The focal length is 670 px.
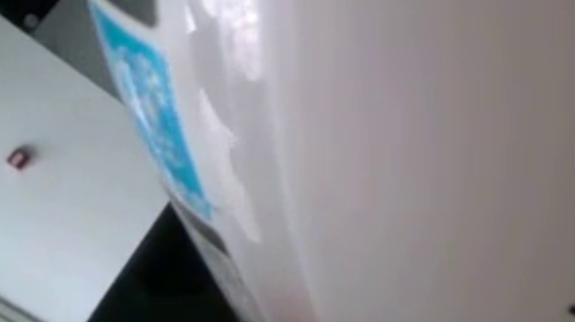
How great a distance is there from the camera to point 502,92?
4.6 centimetres

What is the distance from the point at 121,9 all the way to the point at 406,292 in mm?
35

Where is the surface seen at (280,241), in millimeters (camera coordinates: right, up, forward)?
(0, -7, 61)

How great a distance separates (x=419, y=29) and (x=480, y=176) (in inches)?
0.50

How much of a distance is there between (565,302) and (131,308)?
0.052m

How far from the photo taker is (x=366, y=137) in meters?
0.051

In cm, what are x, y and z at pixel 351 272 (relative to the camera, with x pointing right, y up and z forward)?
(0.6, -1.0, 5.9)

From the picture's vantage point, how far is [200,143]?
0.197 ft

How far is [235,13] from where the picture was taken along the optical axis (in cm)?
5.1

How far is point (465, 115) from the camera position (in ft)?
0.155

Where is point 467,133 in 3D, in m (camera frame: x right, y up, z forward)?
(0.013, 0.002, 0.048)

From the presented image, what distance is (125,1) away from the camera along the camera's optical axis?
0.191 feet

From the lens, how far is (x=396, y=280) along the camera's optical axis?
0.190 feet

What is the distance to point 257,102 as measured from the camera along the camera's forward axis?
0.053 metres

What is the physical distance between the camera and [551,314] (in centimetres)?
5.7
